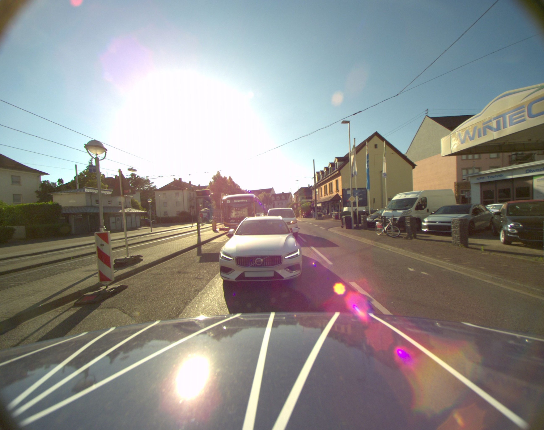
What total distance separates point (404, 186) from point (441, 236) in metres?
24.2

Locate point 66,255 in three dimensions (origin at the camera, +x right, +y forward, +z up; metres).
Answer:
(-10.90, 10.06, -2.02)

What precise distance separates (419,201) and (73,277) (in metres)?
15.7

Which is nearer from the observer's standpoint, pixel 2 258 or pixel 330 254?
pixel 330 254

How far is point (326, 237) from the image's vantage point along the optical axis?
39.4 feet

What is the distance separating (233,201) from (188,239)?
429 cm

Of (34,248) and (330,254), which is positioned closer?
(330,254)

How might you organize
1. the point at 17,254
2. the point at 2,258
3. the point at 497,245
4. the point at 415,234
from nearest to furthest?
the point at 497,245 < the point at 415,234 < the point at 2,258 < the point at 17,254

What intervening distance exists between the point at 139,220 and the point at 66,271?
98.5ft

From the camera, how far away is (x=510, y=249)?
6492 millimetres

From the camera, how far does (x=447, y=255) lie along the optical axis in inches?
247

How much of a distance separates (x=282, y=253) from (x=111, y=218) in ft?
107

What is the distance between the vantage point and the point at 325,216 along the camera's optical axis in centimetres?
3455

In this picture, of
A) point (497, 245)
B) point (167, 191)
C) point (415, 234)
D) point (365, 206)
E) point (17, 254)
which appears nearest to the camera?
point (497, 245)

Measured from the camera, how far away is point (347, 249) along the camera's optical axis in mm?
8365

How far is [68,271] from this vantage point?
666 cm

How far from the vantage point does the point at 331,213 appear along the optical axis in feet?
118

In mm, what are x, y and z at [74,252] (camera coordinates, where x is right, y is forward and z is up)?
(-11250, 10828, -2007)

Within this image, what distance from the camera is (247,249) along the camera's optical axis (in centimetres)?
417

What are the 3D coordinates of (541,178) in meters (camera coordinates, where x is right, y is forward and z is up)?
(18.18, 12.95, 2.61)

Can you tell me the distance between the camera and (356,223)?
17.2m

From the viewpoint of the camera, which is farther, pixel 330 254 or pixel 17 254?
pixel 17 254

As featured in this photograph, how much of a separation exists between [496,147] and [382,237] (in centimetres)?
568
